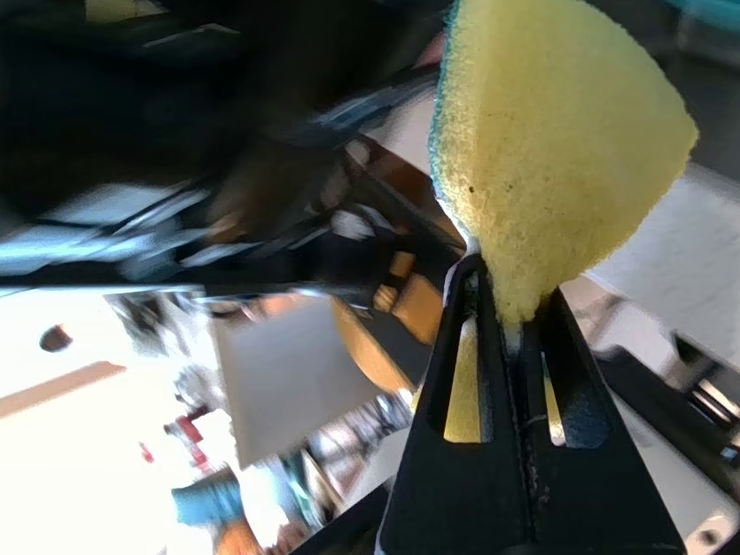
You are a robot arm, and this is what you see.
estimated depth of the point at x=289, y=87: 7 inches
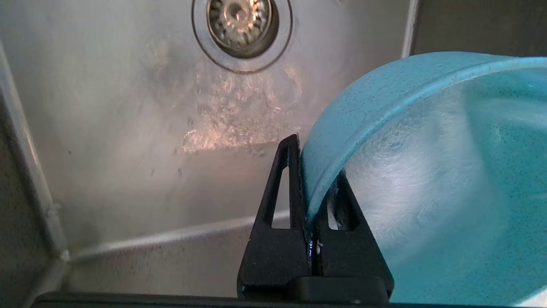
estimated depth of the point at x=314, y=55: 14 inches
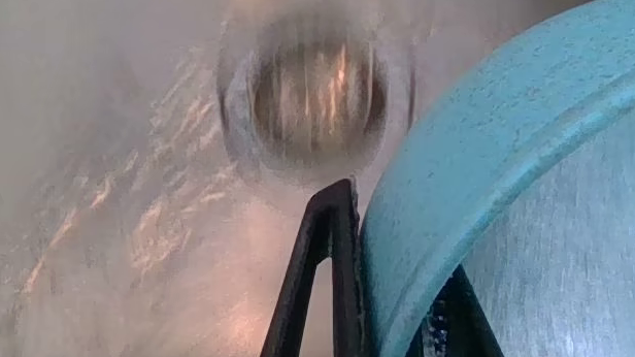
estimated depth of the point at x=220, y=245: 15 inches
